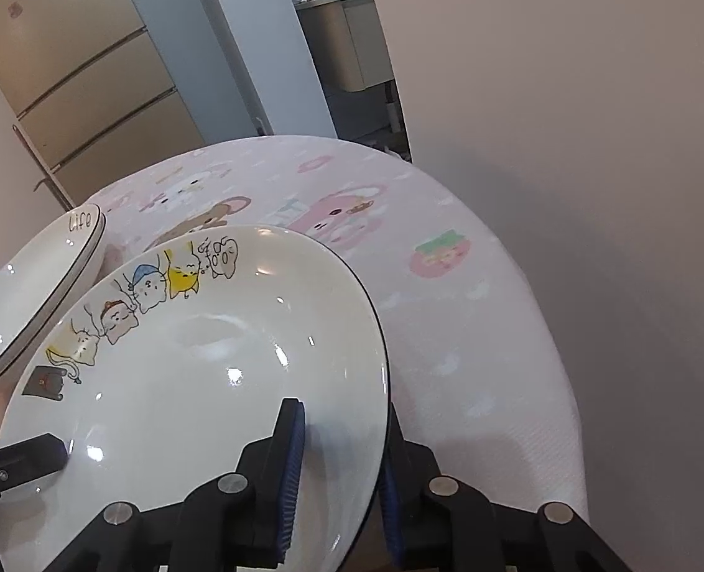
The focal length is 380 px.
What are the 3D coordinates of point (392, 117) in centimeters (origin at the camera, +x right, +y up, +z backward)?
(21.9, 90.5, -190.1)

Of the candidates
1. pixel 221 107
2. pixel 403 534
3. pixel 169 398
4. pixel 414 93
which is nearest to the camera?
pixel 403 534

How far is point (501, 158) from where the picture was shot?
329 millimetres

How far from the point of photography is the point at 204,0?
117.9 cm

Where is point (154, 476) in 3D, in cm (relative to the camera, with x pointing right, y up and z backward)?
(-8.4, -8.0, -13.2)

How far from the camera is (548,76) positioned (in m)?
0.220

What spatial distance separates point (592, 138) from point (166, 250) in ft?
0.932

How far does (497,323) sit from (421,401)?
0.150 feet

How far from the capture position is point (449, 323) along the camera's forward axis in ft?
0.505

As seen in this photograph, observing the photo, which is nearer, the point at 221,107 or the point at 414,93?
the point at 414,93

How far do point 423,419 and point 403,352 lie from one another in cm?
3.1

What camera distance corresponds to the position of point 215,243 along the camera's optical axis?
0.620 ft

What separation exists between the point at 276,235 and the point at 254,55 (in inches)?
51.38

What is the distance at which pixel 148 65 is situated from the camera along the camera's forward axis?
0.946m

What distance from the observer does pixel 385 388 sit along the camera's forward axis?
0.335 ft

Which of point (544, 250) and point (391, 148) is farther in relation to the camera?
point (391, 148)

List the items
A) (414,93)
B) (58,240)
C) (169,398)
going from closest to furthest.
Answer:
(169,398) < (58,240) < (414,93)

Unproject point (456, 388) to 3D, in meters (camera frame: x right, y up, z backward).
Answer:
(0.038, -0.037, -0.133)

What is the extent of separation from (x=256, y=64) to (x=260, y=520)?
4.697ft

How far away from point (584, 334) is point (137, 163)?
1332mm

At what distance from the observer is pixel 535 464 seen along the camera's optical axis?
10.5cm

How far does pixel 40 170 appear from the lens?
45.93 inches

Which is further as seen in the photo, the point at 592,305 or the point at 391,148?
the point at 391,148
